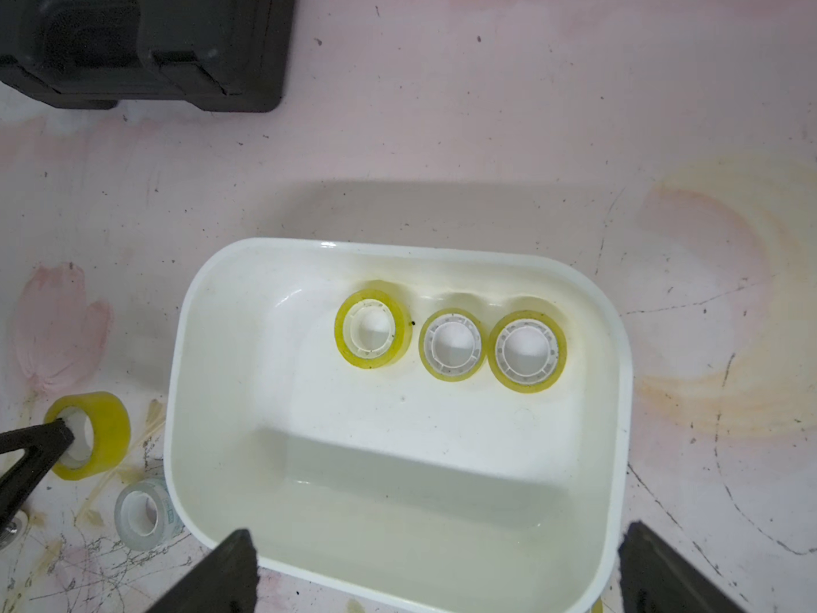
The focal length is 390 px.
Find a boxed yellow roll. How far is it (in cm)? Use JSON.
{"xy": [373, 364], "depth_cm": 24.7}
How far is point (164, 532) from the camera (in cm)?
28.4
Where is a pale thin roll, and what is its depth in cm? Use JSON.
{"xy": [428, 353], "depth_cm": 24.7}
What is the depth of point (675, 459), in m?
0.224
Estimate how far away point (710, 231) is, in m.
0.226
